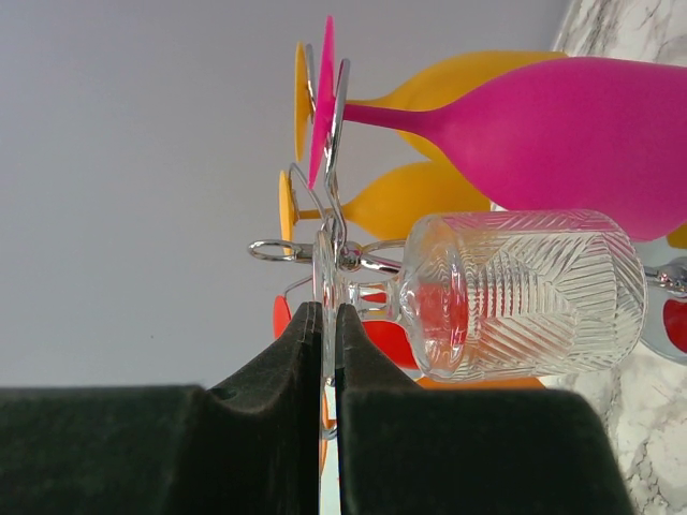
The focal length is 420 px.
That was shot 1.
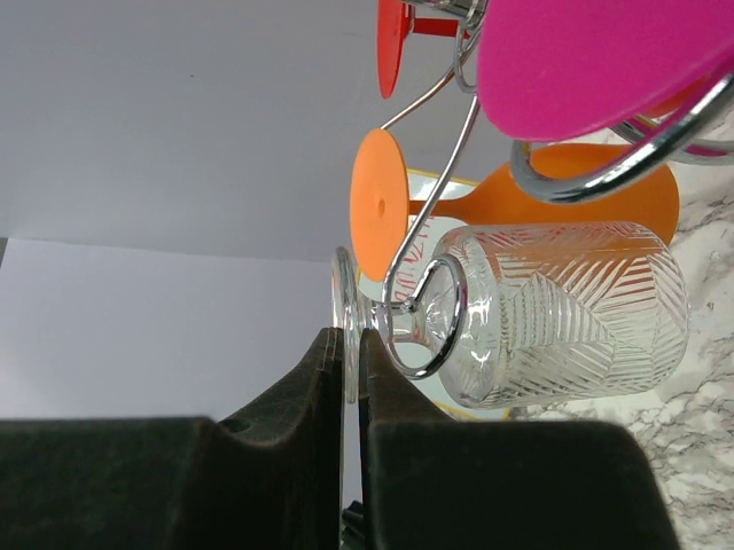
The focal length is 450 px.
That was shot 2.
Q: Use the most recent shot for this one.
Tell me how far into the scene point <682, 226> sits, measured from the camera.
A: ~432 mm
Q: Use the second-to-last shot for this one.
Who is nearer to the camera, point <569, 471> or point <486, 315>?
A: point <569, 471>
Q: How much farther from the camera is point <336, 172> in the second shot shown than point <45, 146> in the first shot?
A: 244 mm
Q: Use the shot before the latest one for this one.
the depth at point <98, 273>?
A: ~567 mm
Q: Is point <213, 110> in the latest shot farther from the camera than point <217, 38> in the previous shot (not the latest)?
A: yes
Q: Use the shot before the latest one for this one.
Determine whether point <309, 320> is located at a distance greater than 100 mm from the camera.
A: yes
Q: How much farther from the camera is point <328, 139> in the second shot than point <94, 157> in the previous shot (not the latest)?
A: 146 mm
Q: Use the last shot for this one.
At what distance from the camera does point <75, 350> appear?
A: ~884 mm
